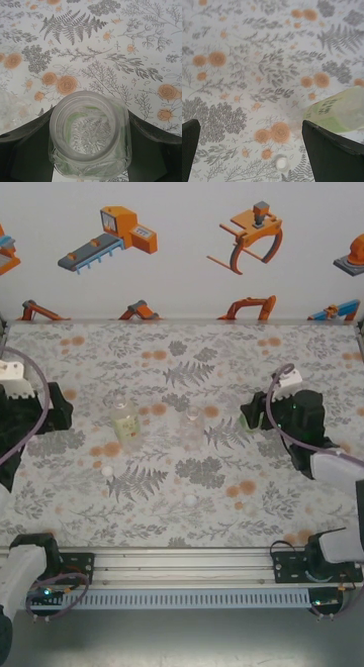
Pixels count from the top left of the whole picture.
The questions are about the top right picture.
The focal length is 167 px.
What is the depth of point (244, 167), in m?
0.34
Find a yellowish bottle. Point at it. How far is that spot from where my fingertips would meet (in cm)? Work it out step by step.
Where the fingertips would meet: at (249, 123), depth ≈ 14.9 cm
Yellowish bottle: at (343, 112), depth ≈ 20.5 cm
Ahead = object depth - fingertip depth = 20.5 - 14.9 = 5.6 cm
Right of the fingertips ≈ 11.7 cm
Down from the fingertips ≈ -0.6 cm
Straight-line distance = √(ahead² + right² + down²) = √(5.6² + 11.7² + (-0.6)²) = 13.0 cm
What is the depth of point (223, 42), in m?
0.40
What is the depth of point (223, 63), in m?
0.39
